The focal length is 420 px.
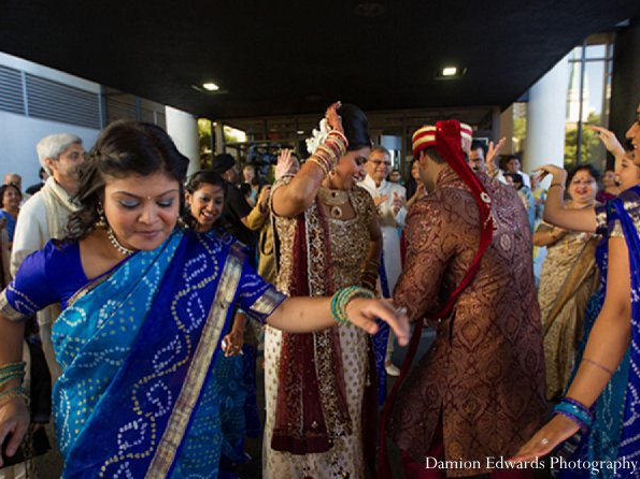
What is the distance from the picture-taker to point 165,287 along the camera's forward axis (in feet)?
3.62

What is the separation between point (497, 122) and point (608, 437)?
28.2ft

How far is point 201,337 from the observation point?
1147 mm

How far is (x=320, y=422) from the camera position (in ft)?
5.37

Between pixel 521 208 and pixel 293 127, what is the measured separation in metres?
8.67

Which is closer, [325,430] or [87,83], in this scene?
[325,430]

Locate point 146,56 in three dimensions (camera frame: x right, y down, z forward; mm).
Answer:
(-2110, -2235, 5163)

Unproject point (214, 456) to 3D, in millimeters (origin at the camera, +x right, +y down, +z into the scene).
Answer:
(-309, 639, 1243)

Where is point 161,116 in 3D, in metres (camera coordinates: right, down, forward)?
(-5.21, -4.06, 13.96)

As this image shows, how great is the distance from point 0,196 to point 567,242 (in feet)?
15.9

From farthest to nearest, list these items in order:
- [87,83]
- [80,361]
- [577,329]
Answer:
[87,83] → [577,329] → [80,361]

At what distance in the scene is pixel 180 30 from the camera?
4.38m

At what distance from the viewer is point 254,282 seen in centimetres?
117

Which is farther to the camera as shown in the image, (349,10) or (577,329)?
(349,10)

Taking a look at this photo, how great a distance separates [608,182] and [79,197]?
5287 millimetres

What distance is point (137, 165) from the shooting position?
3.29ft

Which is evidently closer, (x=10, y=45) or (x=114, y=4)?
(x=114, y=4)

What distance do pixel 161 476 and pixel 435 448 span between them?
949 millimetres

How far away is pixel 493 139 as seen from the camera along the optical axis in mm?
8659

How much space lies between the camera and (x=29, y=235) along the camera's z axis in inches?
85.4

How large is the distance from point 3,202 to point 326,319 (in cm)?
421

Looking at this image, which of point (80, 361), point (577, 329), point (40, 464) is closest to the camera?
point (80, 361)

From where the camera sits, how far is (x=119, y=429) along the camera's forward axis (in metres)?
1.06
